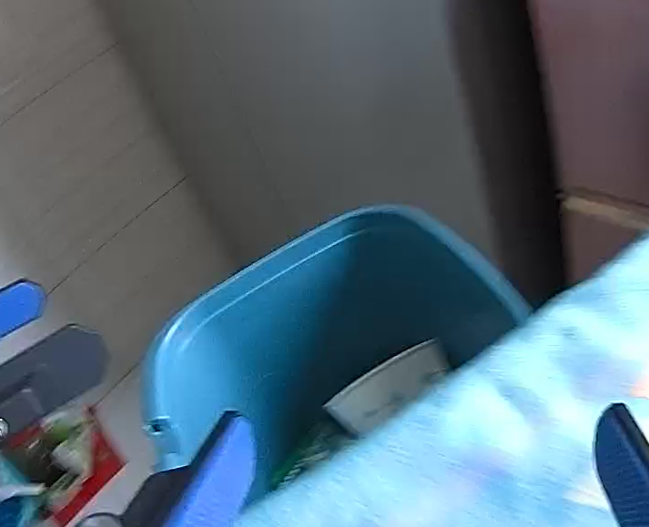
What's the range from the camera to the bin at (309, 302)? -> roughly 0.384 m
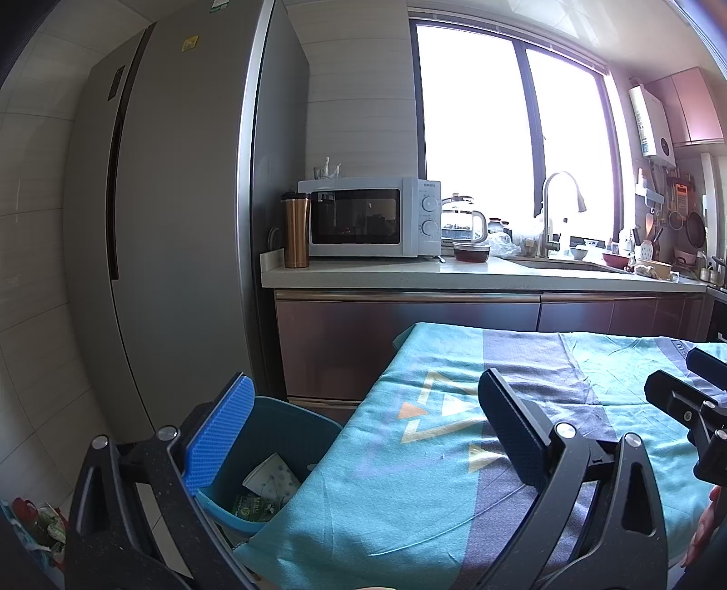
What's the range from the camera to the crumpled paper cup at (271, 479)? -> roughly 0.332 m
